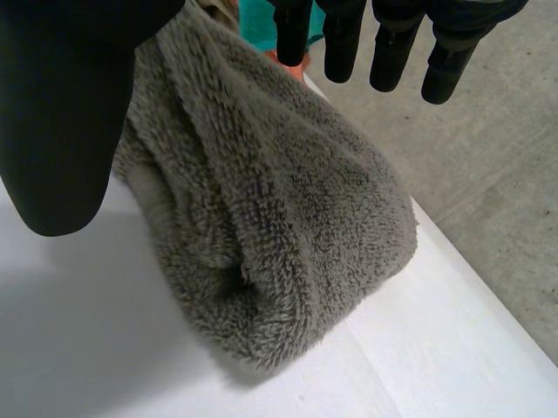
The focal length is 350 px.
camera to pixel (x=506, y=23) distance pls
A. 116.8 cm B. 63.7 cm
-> B
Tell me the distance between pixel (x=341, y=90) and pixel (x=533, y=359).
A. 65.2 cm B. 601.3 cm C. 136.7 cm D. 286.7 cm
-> A
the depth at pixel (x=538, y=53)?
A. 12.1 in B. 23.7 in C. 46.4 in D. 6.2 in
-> B
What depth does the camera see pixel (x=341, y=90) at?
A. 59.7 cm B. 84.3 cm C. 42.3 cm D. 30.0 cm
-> B
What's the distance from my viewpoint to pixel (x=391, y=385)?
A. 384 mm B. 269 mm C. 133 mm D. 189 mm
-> D
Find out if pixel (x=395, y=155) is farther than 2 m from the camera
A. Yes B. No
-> B
